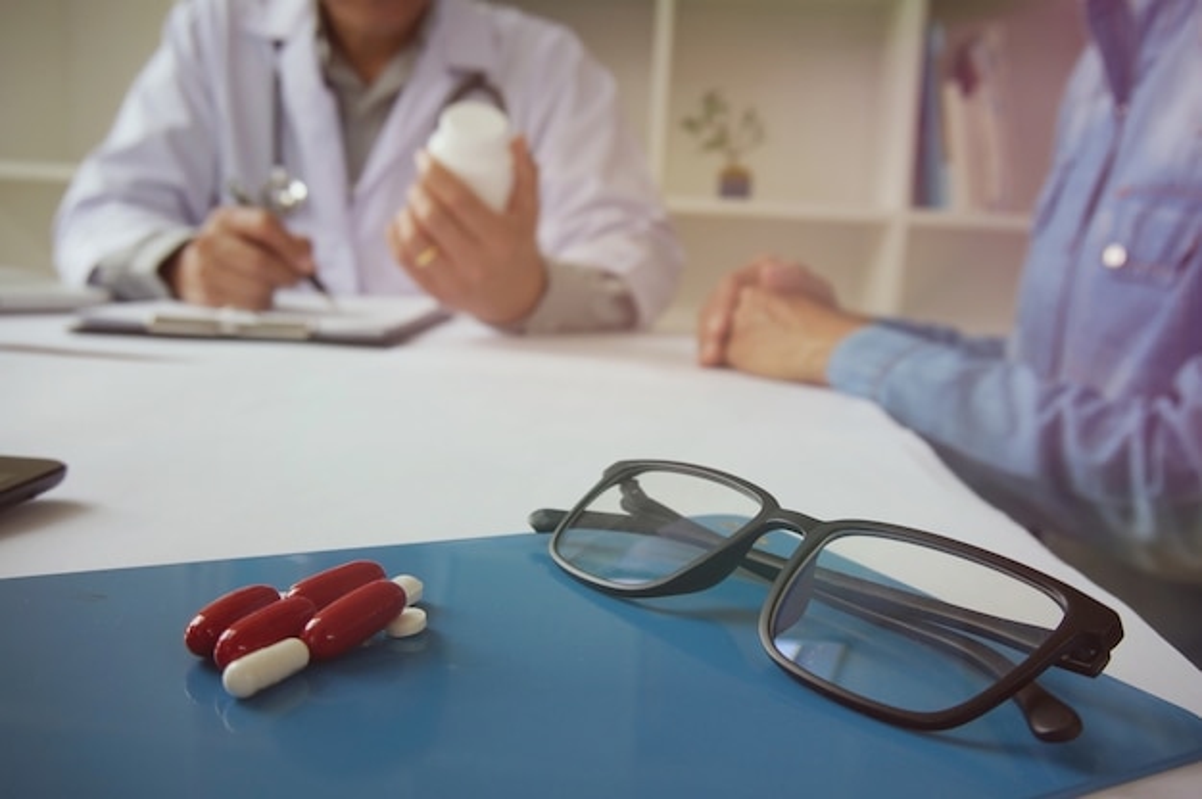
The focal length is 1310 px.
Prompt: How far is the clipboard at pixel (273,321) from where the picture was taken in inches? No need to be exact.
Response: 32in

